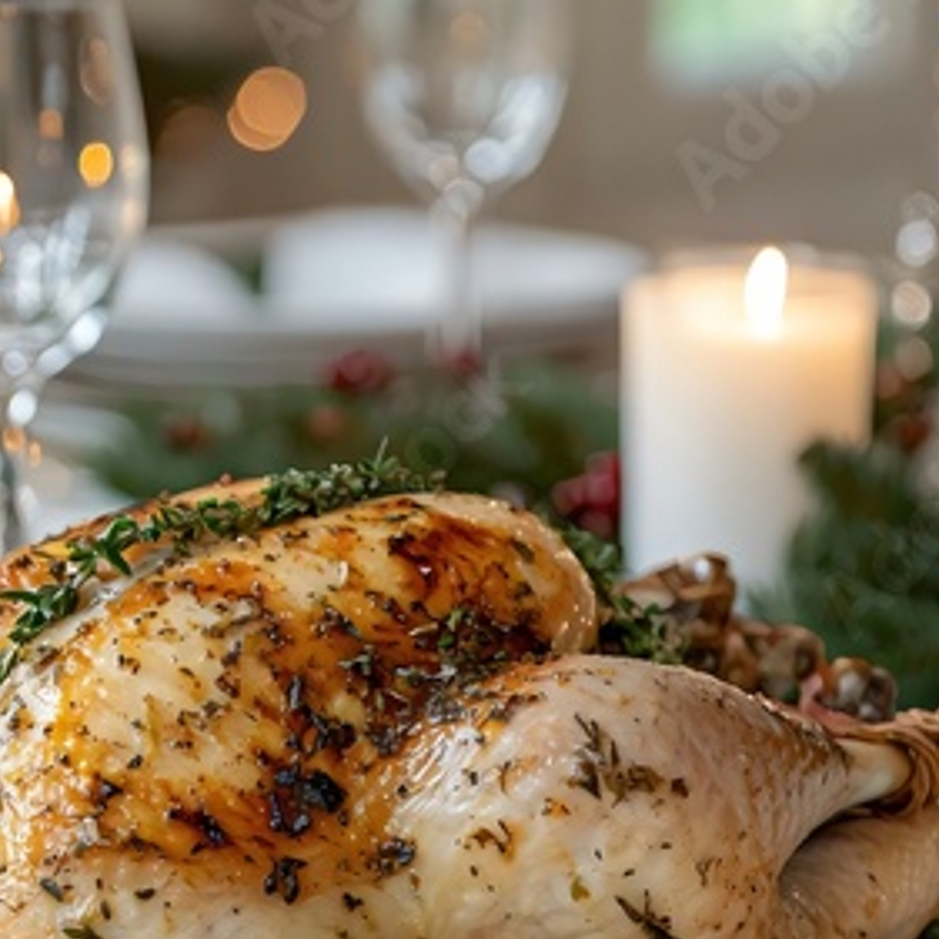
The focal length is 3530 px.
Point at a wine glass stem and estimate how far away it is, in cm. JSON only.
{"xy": [459, 282], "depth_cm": 172.3}
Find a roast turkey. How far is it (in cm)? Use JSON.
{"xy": [332, 827], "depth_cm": 88.8}
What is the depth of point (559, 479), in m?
1.49
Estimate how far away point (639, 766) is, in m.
0.88
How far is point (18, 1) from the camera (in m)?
1.26
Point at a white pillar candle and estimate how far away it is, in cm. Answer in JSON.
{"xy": [736, 402], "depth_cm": 137.1}
